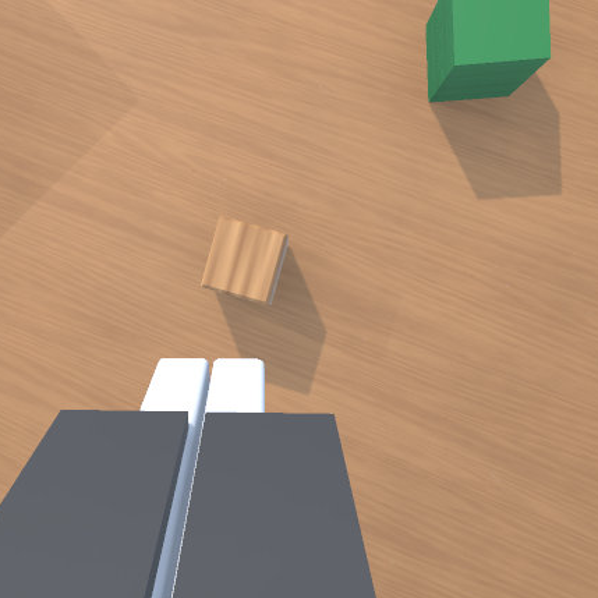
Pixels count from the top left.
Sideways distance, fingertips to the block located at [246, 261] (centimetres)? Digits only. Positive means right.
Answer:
+0.4
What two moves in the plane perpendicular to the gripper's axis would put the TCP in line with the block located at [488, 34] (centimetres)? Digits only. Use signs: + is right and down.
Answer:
[+10.3, -8.1]
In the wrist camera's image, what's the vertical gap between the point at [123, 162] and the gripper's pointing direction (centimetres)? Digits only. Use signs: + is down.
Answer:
-2.5
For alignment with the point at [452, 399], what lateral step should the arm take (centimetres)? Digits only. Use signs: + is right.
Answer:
+10.6
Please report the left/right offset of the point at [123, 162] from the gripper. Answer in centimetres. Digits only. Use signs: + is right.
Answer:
-6.2
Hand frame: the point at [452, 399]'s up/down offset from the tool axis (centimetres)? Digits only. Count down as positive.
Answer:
+8.1
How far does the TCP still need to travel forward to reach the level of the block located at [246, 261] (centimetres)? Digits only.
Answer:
11.0
